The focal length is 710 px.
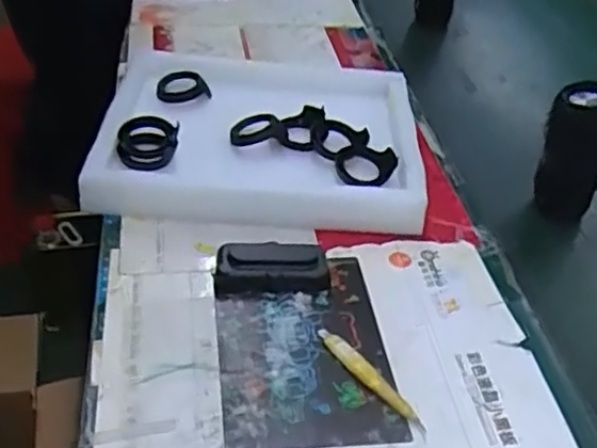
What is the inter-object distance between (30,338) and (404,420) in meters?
0.74

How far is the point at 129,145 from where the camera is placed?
79.2cm

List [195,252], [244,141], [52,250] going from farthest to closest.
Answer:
[52,250], [244,141], [195,252]

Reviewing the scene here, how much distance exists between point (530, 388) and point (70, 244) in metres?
1.12

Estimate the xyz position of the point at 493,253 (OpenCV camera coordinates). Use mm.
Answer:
(201, 30, 740)

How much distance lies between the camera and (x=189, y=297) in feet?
2.16

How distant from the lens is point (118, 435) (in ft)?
1.79

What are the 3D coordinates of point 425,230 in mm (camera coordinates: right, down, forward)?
(133, 7, 749)

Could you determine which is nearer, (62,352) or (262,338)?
(262,338)

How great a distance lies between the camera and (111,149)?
79.1 centimetres

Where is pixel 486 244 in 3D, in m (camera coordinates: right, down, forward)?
(0.198, 0.022, 0.752)

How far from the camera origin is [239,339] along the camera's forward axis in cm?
62.3

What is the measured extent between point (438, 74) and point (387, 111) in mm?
351

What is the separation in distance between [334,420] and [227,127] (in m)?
0.41

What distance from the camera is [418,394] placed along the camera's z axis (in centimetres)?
58.7

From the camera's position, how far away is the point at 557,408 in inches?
23.09

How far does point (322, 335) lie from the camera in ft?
2.07

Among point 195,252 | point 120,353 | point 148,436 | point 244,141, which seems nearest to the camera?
point 148,436

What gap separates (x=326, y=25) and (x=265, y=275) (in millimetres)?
634

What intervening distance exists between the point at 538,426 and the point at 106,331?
1.220 ft

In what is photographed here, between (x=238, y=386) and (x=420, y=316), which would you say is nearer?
(x=238, y=386)

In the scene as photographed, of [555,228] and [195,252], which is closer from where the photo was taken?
[195,252]

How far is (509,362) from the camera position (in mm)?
623
